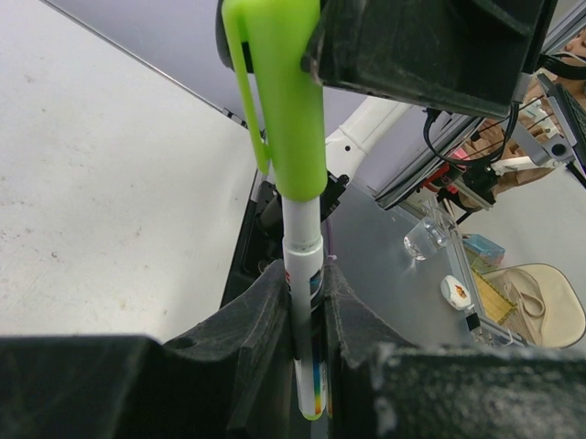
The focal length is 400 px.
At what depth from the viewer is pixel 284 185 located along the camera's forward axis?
7.9cm

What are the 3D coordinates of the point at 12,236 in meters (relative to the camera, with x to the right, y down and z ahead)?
(-0.265, 0.016, 0.391)

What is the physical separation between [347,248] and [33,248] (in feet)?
1.513

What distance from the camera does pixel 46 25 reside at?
60.8cm

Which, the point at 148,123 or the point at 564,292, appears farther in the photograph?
the point at 564,292

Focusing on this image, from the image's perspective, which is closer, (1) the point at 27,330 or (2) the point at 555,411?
(2) the point at 555,411

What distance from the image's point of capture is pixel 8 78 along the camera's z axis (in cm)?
50.7

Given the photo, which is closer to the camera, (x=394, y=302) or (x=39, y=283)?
(x=39, y=283)

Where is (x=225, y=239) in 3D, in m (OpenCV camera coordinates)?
(-0.090, 0.027, 0.547)

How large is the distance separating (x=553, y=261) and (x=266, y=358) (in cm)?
285.3

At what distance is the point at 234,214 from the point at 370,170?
40.0 cm

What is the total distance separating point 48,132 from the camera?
1.608 feet

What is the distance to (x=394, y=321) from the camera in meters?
0.646

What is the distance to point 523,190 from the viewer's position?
2832 millimetres

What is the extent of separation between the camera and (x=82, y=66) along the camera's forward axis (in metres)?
0.598

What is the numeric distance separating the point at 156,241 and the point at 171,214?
5.2 cm

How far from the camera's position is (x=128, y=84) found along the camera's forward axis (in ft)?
2.077

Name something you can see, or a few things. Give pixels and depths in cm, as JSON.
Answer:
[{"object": "green cap", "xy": [287, 101], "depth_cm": 6.7}]
